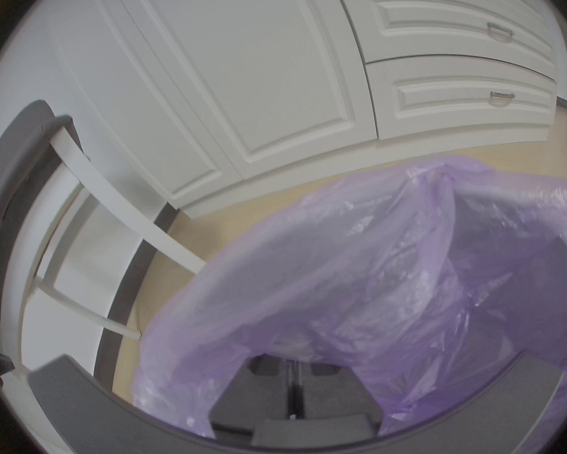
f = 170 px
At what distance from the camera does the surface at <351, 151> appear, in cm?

Roughly 40.0 cm from the viewpoint.

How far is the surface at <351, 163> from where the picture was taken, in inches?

The depth is 16.9 in.

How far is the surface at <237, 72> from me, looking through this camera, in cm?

Its depth is about 27.2 cm.

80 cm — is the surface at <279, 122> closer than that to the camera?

yes

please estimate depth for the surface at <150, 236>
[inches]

7.7 in.

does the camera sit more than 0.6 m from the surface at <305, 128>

no

